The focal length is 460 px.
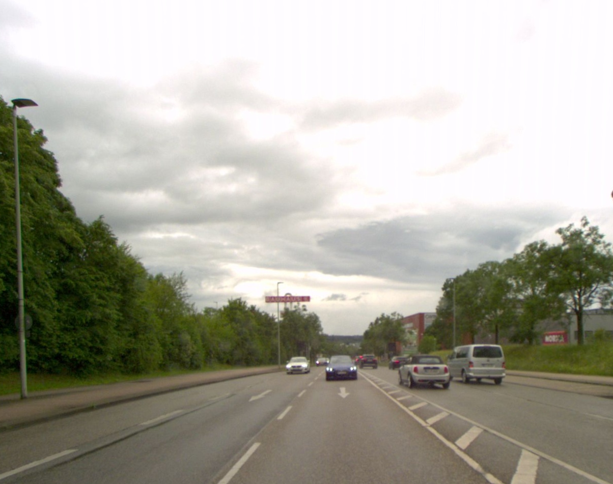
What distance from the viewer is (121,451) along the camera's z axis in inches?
320

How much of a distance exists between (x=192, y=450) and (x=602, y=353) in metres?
30.4

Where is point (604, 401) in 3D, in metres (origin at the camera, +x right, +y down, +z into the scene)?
(9.62, 5.02, 13.51)

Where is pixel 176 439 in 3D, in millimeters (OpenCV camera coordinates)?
(-2629, 3991, 8958)

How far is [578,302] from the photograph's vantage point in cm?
3532

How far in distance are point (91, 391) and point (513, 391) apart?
18242 mm

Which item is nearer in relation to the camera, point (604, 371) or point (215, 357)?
point (604, 371)

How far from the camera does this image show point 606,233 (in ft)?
116

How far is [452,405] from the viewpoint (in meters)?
12.7

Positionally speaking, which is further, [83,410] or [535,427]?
[83,410]

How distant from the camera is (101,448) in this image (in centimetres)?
851

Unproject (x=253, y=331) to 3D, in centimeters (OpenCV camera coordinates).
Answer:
(-770, 1343, 6910)

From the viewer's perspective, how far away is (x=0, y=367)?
22.4 meters

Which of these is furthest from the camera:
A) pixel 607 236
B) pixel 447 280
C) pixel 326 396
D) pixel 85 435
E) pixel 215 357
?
pixel 447 280

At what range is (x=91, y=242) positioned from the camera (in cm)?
3034

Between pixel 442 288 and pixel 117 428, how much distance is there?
6022 centimetres

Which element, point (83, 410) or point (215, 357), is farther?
point (215, 357)

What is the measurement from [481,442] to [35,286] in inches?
874

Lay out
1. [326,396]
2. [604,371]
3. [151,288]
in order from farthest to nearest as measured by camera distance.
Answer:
[151,288] → [604,371] → [326,396]

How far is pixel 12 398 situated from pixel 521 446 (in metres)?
17.7

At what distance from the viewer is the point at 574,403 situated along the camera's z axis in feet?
42.8

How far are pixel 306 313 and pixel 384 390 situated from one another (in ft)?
163

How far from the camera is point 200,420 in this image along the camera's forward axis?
466 inches
